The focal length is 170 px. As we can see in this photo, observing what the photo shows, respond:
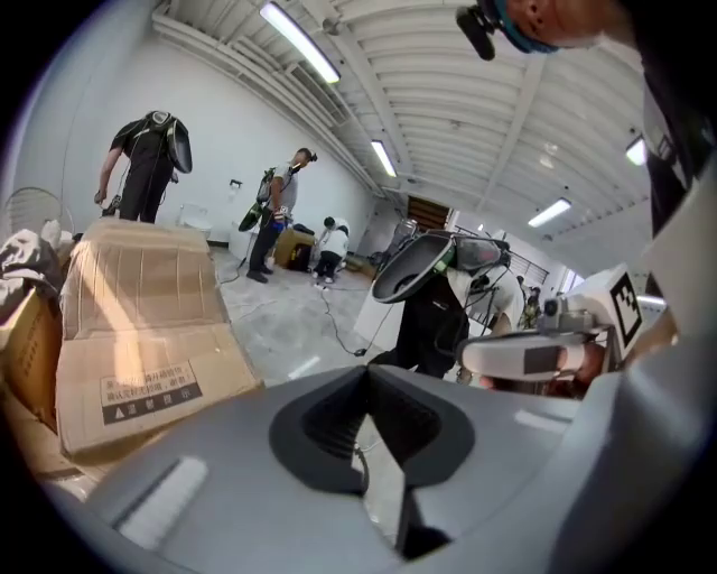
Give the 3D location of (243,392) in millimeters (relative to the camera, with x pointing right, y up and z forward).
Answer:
(-297, -269, 328)

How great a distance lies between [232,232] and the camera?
6.923 ft

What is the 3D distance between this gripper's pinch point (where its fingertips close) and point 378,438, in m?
1.020

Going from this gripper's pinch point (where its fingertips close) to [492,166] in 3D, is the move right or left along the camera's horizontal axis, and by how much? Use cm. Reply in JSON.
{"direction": "right", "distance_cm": 203.7}

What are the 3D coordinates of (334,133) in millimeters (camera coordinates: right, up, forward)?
(-566, 3079, 2710)

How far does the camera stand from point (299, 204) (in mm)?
3144

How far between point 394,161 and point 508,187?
2274 mm

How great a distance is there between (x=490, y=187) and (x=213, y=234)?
4.677 meters

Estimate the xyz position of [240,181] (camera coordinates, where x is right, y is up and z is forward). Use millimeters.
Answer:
(-1870, 1604, 2001)

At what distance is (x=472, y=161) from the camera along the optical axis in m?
2.093

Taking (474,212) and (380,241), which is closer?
(474,212)

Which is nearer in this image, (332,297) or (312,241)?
(332,297)

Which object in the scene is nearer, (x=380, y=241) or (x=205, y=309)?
(x=205, y=309)

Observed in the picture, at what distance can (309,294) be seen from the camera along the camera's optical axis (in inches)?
83.65

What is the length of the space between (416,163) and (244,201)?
3284mm

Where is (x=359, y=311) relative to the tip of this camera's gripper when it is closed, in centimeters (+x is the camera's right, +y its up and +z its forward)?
(-5.2, -29.4, 214.9)

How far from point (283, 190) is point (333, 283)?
170.6cm

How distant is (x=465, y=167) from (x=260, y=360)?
380.6 centimetres

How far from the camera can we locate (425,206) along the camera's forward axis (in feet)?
14.506

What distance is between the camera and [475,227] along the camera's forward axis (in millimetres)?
3882

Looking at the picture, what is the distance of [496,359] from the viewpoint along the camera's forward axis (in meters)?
0.106

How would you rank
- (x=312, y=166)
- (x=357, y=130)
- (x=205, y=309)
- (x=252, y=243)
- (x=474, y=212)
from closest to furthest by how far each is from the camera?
(x=205, y=309) → (x=252, y=243) → (x=357, y=130) → (x=312, y=166) → (x=474, y=212)

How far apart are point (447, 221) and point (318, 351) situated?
15.104ft

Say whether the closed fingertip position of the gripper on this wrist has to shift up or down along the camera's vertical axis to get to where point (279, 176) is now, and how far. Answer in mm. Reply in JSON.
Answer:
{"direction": "up", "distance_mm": 1170}

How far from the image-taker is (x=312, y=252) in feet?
9.575

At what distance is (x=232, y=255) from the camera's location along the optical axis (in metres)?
2.169

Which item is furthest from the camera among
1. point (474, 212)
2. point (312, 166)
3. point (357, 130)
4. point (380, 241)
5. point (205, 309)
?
point (380, 241)
